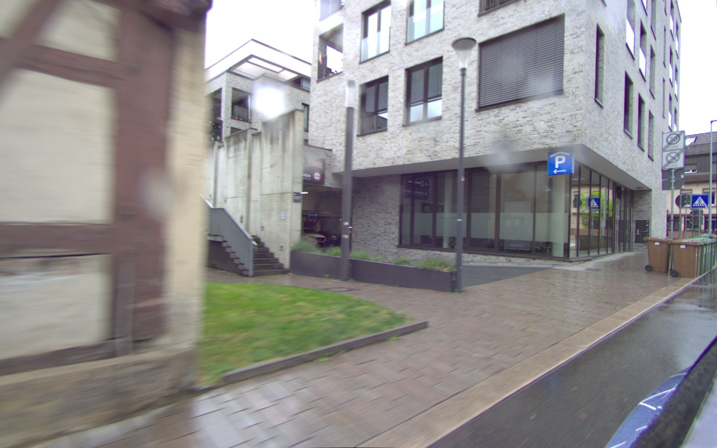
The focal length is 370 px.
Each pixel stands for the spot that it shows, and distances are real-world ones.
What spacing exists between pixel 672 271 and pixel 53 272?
15.0 metres

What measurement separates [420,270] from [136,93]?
6455mm

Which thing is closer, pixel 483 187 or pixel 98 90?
pixel 98 90

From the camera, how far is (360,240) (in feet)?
65.4

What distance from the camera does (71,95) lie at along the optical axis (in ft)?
8.40

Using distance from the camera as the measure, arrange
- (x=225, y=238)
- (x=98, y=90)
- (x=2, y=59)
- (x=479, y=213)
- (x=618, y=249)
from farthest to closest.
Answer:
(x=479, y=213) > (x=618, y=249) > (x=225, y=238) > (x=98, y=90) > (x=2, y=59)

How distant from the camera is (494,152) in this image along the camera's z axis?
1272cm

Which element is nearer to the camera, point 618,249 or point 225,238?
point 225,238

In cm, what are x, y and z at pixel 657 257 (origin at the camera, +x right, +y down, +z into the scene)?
(975, 115, 1189)

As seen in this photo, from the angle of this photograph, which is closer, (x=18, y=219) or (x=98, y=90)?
(x=18, y=219)

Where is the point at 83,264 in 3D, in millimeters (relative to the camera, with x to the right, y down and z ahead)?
(-1884, 297, 2586)

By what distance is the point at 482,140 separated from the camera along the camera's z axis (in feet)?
42.4

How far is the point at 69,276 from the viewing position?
2520 mm

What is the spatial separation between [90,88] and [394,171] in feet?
52.5

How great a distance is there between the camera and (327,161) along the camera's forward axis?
18440 millimetres

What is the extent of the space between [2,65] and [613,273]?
42.5ft

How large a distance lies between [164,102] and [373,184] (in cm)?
1668

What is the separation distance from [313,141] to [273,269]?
9551 mm

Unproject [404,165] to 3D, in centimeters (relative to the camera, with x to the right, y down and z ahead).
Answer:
(224, -227, 1614)

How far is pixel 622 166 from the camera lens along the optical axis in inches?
567

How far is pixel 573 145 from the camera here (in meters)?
11.2

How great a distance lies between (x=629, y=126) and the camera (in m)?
15.7

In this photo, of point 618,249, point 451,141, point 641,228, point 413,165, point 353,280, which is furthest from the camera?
point 641,228
